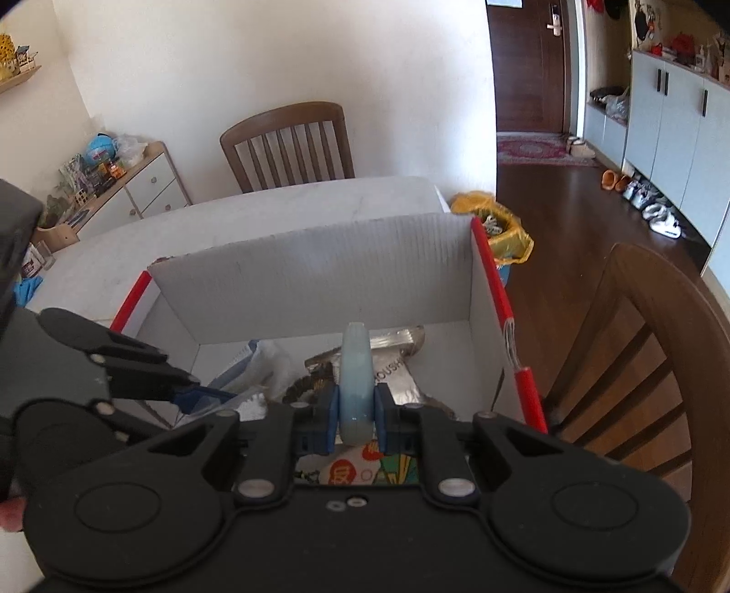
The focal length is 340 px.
Can you see whether the dark wood floor near (561, 219) or the surface at (348, 401) is farther from the camera? The more distant is the dark wood floor near (561, 219).
Does the surface at (145, 107) lie farther from the camera than the pale blue flat tin near (356, 378)? True or false? True.
I'd like the distance from the camera to the surface at (177, 152). Somewhere near 46.0 inches.
Guess how far the surface at (513, 258) is from the lens. It's roughly 43.8 inches from the lens.
